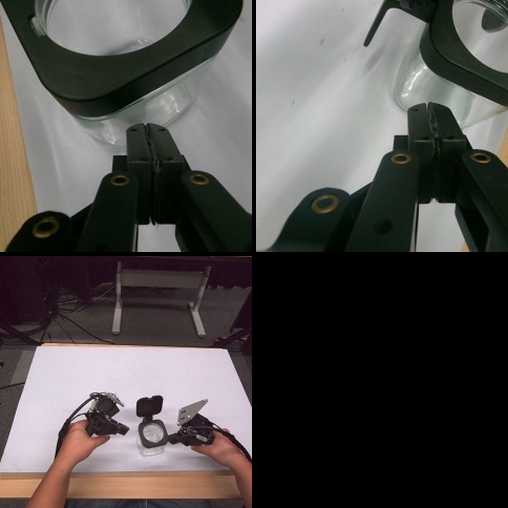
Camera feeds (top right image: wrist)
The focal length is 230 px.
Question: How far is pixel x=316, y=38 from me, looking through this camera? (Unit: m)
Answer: 0.185 meters

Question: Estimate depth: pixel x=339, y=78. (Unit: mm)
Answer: 181 millimeters

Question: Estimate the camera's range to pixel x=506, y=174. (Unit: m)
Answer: 0.063 meters

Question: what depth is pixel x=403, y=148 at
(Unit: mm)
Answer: 90 millimeters

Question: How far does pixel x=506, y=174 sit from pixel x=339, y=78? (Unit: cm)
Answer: 14.5 centimeters

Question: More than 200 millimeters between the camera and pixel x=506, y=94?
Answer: no

